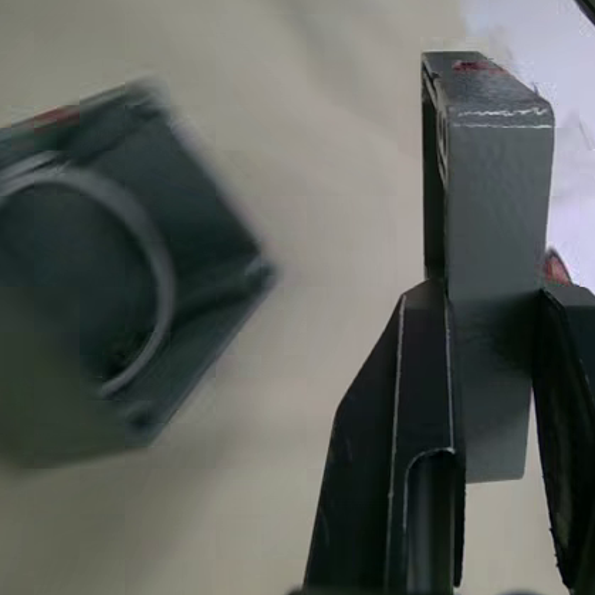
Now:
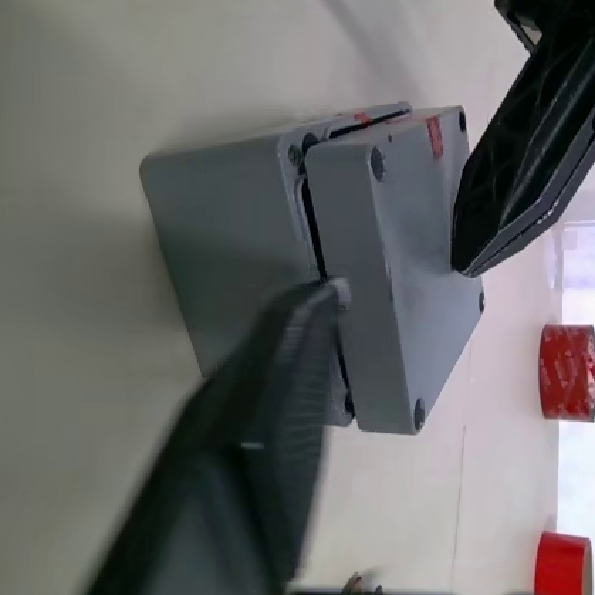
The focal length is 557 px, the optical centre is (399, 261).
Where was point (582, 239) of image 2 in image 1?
hidden
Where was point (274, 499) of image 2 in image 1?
on the gripper
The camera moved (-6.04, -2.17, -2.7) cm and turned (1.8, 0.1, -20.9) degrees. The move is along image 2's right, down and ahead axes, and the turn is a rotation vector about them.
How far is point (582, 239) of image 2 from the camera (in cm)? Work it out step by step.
Same point in image 1: hidden, so can't triangulate
Depth ~ 60.3 cm
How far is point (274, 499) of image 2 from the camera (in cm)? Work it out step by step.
Same point in image 1: it moves with the camera, so can't triangulate
Depth ~ 6.6 cm
